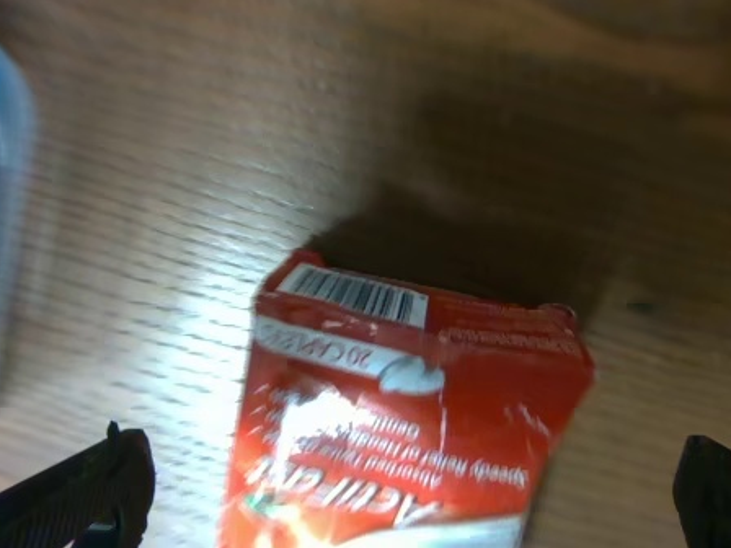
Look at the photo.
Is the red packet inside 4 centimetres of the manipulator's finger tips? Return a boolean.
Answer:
true
